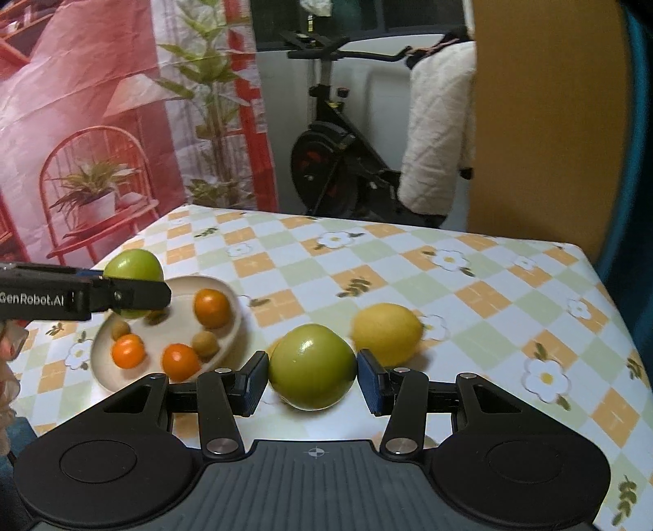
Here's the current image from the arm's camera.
Input: How far off is pixel (390, 261) from whoever took this picture? Reply in plain English.
Output: Roughly 0.414 m from the viewpoint.
Input: Which is the closer of the two, pixel (83, 221) or pixel (291, 186)? Reply in plain English.
Output: I'd say pixel (83, 221).
Input: How far apart, point to point, are pixel (174, 72) and pixel (83, 221)? Reply in plain English.
Output: approx 0.604 m
